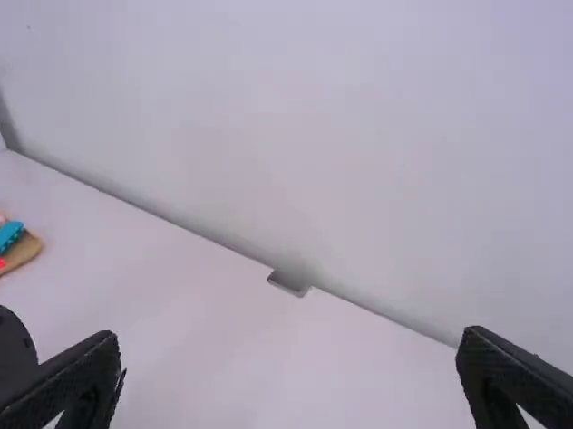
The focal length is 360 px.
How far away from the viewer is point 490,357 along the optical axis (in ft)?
0.262

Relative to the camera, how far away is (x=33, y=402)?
0.064 m

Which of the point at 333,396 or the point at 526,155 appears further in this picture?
the point at 333,396

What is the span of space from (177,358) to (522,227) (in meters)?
0.432

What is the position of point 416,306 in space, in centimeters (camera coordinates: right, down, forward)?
(18.7, 13.2, 50.6)

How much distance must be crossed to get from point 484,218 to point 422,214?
0.069m

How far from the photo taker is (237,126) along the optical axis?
513 millimetres

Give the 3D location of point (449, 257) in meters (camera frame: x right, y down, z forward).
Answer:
(0.207, 0.055, 0.448)

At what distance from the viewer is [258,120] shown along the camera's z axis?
49.1 cm

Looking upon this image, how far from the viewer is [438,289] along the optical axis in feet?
1.562

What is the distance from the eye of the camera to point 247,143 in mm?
518

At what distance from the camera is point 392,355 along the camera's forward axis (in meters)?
0.466

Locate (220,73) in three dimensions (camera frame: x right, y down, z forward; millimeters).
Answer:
(-90, -192, 485)

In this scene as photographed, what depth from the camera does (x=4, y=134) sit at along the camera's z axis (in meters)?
0.850

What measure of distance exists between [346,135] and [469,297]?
0.264 m

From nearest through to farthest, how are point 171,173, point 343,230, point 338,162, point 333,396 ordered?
point 333,396 → point 338,162 → point 343,230 → point 171,173

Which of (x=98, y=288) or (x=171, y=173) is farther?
(x=171, y=173)

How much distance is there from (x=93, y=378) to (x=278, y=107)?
1.396ft

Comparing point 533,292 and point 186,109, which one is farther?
point 186,109

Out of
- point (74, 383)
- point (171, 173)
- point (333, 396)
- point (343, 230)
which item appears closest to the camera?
point (74, 383)

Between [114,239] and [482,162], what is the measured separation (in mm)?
562

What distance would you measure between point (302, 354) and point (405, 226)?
0.212 metres

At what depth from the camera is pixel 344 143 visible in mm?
447
